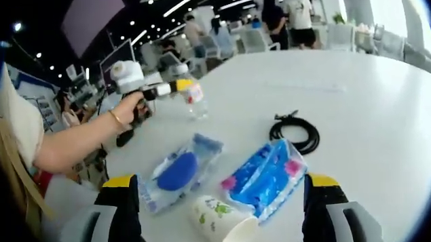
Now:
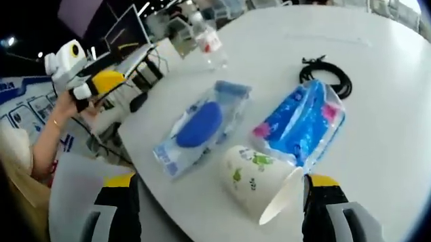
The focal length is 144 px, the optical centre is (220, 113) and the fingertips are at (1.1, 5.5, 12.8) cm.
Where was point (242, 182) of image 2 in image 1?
[205, 224]
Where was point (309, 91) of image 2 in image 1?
[273, 150]
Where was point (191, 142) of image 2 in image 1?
[169, 187]
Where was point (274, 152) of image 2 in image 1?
[234, 203]
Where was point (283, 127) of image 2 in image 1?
[244, 183]
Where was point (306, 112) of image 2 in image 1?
[268, 169]
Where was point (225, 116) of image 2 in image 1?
[199, 167]
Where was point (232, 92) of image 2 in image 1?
[207, 146]
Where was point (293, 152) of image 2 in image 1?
[252, 203]
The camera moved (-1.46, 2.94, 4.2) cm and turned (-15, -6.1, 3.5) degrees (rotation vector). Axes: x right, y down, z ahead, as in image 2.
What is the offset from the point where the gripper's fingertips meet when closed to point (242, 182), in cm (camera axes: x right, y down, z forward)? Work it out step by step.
Match in image 1: (205, 224)
Lens distortion: too large to triangulate
Depth by eye ~ 12.2 cm
Right of the camera ~ 2.0 cm
Down from the camera ~ 6.4 cm
Offset = (right, down, depth) - fingertips = (2.0, 6.4, 12.2) - (1.1, 5.5, 12.8) = (0.9, 0.9, -0.6) cm
Between the fingers? yes
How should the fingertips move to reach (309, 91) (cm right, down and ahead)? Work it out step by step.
Match in image 1: (273, 150)
Lens distortion: too large to triangulate
Depth by eye ~ 17.0 cm
Right of the camera ~ 12.4 cm
Down from the camera ~ -3.1 cm
Offset = (right, down, depth) - fingertips = (12.4, -3.1, 17.0) - (1.1, 5.5, 12.8) = (11.3, -8.6, 4.2) cm
Between the fingers? no
